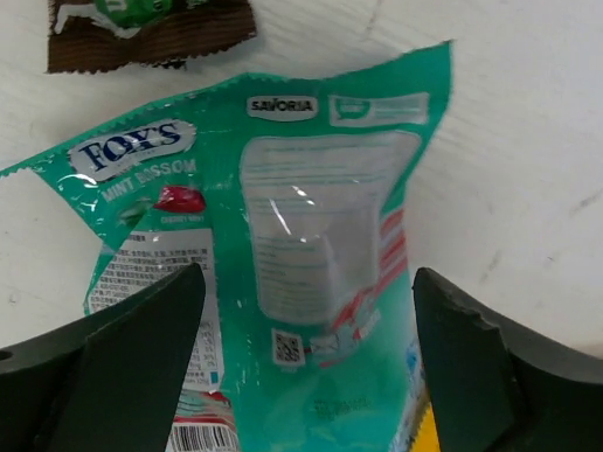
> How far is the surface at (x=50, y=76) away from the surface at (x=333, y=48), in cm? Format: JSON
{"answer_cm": 9.5}
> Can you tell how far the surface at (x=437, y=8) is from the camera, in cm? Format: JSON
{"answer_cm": 14.8}
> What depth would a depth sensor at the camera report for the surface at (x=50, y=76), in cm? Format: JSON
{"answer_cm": 15.6}
